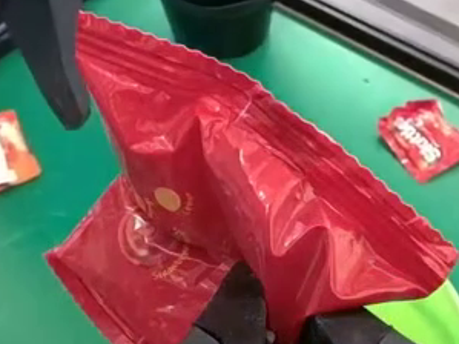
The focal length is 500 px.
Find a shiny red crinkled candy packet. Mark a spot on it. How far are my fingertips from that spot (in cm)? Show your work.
Where the fingertips would meet: pixel (289, 292), depth ≈ 10.9 cm
Shiny red crinkled candy packet: pixel (430, 143), depth ≈ 46.3 cm
Ahead = object depth - fingertip depth = 46.3 - 10.9 = 35.4 cm
Right of the fingertips ≈ 16.6 cm
Down from the fingertips ≈ -7.8 cm
Total distance = √(ahead² + right² + down²) = √(35.4² + 16.6² + (-7.8)²) = 39.9 cm
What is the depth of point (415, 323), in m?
0.303
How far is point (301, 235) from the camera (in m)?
0.086
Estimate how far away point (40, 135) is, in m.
0.503
